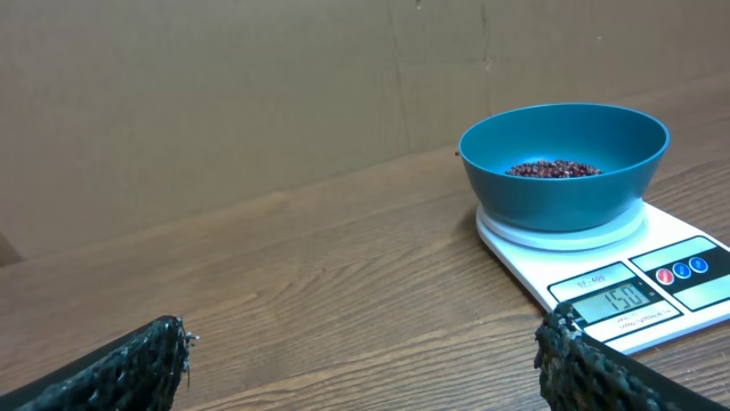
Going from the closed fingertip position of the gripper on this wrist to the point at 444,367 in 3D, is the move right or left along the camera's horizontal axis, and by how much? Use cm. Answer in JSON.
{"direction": "right", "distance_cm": 5.8}

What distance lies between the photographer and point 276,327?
345 millimetres

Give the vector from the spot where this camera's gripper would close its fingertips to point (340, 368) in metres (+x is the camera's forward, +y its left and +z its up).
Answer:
(0.195, 0.020, -0.093)

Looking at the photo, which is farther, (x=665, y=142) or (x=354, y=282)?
(x=354, y=282)

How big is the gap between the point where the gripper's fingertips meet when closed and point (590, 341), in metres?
0.052

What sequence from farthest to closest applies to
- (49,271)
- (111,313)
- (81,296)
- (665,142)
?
1. (49,271)
2. (81,296)
3. (111,313)
4. (665,142)

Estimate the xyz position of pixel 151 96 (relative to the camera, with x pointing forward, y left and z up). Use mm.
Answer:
(516, 303, 155)

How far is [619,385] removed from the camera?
0.068m

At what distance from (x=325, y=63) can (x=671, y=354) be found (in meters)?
0.502

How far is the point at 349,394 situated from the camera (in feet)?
0.884

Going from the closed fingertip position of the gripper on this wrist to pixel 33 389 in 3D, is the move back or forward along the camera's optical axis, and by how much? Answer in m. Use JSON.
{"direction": "back", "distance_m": 0.037}

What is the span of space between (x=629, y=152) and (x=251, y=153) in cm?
48.6

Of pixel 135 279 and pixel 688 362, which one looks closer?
pixel 688 362

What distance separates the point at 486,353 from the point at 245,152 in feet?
1.483

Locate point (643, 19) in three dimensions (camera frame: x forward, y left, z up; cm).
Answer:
(59.6, -45.1, 30.4)

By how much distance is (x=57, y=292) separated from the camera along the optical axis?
48.3 cm

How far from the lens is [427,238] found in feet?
1.357

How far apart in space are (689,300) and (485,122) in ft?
0.751

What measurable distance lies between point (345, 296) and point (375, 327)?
0.053 metres

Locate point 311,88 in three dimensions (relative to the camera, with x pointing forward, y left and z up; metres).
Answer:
(0.552, 0.082, 0.177)

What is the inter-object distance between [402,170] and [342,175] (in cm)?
10.0

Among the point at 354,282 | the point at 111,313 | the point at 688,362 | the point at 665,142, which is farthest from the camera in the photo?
the point at 111,313

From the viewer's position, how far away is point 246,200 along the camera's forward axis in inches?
23.95

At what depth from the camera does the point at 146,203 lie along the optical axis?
1.905 feet

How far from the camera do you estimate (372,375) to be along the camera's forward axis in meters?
0.280

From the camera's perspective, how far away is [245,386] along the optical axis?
29.5cm

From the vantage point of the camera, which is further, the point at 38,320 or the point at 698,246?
the point at 38,320
